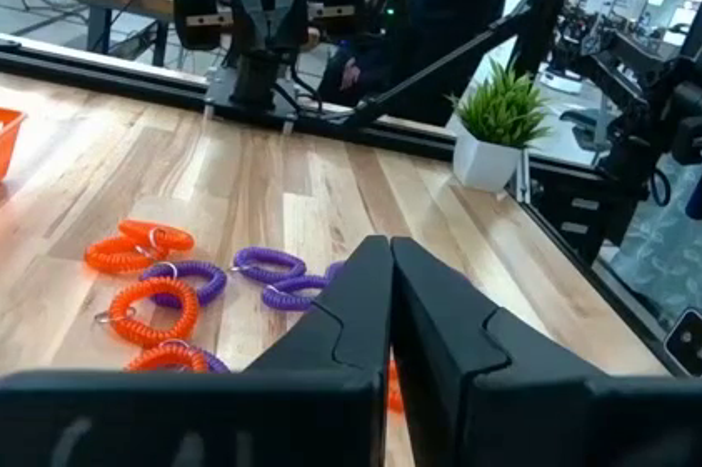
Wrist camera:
The orange coil near (137, 332) is approximately 5 cm in width.
In this photo, of the orange coil near (137, 332) and the purple spring keychain near (252, 257), the one closer to the camera is the orange coil.
Taking depth into account, the purple spring keychain near (252, 257) and the orange coil near (137, 332) are 13 cm apart.
